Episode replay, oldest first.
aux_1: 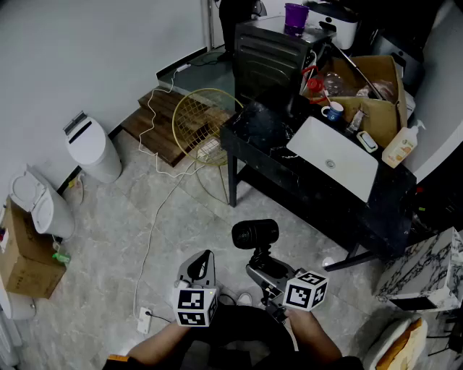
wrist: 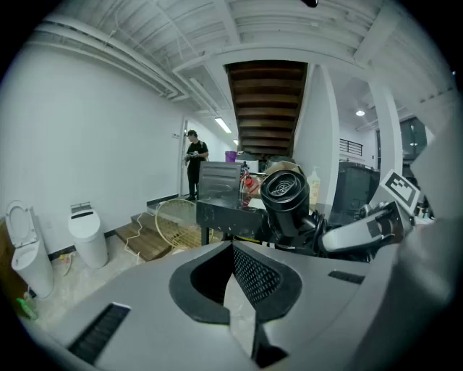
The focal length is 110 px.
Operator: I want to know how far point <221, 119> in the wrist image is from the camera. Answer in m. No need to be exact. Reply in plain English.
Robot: 3.0 m.
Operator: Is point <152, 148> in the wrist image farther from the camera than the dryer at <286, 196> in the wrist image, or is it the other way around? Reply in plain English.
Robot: Point <152, 148> in the wrist image sits farther back.
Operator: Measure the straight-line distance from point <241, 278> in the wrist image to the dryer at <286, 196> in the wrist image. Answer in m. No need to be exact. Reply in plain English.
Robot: Approximately 0.1 m.
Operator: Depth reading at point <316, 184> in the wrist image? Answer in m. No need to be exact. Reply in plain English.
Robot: It's roughly 0.7 m from the lens.
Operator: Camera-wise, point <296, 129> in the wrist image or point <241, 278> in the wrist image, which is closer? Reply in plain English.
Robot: Point <241, 278> in the wrist image is closer to the camera.
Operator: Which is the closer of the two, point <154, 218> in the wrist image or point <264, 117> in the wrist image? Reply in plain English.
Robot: Point <154, 218> in the wrist image, it seems.
